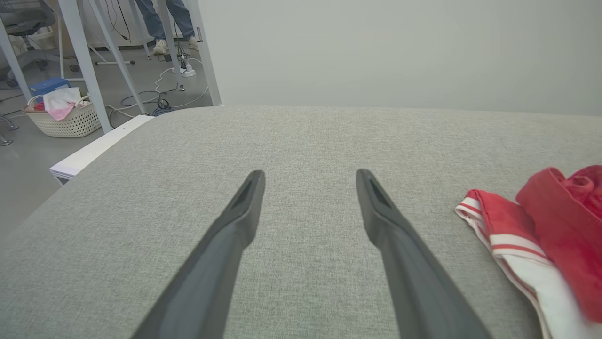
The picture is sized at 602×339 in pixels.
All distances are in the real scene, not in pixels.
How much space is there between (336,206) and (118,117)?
1501 mm

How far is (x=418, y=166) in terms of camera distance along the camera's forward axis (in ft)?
0.863

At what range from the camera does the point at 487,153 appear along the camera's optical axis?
0.281m

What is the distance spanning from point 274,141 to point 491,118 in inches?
14.04

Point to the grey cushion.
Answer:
(301, 141)

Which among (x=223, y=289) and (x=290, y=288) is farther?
(x=290, y=288)

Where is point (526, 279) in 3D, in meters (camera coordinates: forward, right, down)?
(0.150, 0.156, 0.083)

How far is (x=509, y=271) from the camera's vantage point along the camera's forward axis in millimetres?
167

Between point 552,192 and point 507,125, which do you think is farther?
point 507,125

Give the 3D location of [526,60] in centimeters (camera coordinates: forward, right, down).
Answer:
(55.2, 56.6, -25.0)

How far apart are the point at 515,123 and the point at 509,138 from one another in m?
0.074

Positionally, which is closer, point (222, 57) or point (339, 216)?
point (339, 216)

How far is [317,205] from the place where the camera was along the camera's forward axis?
225 mm

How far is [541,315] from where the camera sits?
13.6cm

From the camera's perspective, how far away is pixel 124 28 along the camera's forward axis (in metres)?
2.254

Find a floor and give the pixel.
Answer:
(23, 160)

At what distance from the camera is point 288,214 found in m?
0.218

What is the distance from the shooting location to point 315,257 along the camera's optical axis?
186 millimetres

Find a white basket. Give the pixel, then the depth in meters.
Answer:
(75, 126), 1.046 meters

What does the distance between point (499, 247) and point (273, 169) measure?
0.216 meters
